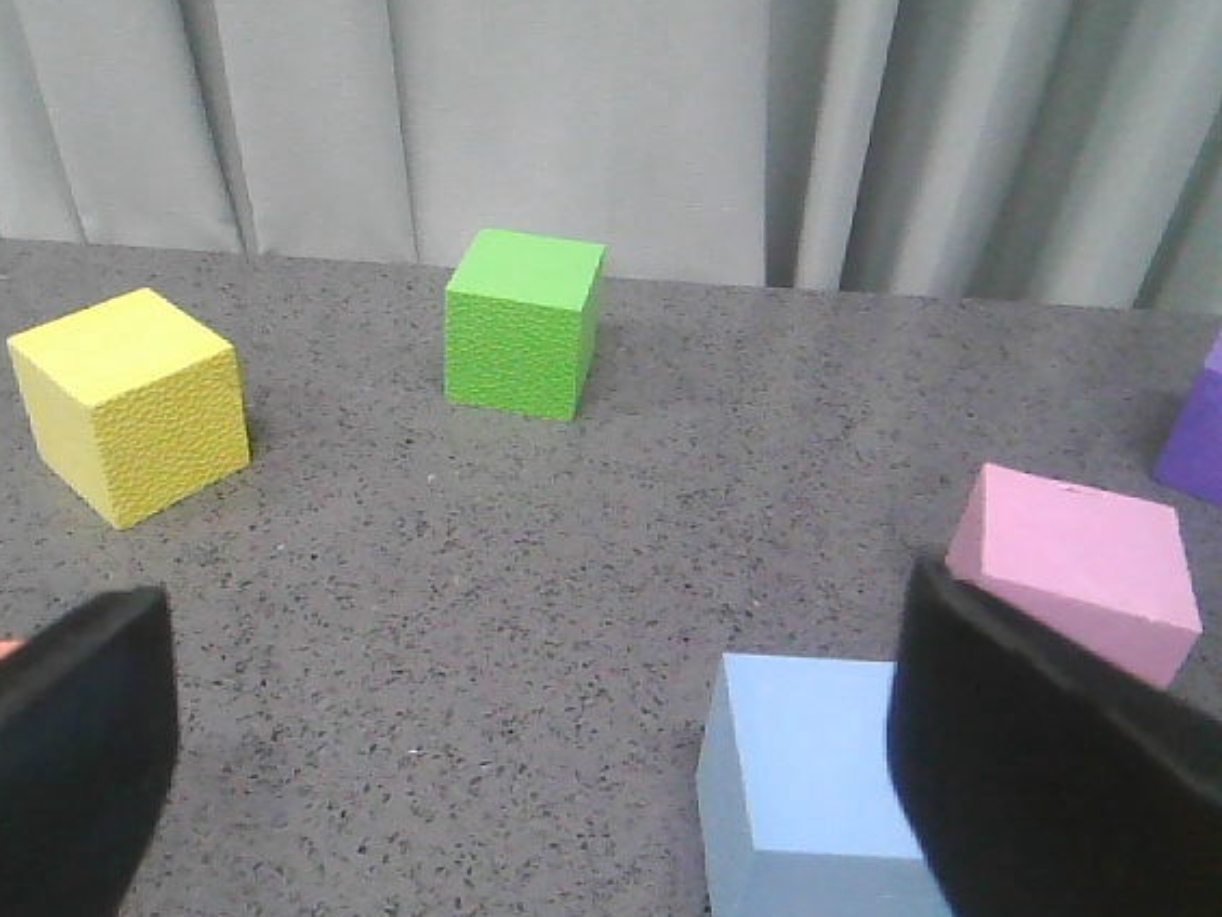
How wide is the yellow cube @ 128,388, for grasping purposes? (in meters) 0.088 m
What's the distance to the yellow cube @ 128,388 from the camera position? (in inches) 15.2 in
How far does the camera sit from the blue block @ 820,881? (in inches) 10.2 in
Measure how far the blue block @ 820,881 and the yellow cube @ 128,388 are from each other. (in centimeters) 27.9 cm
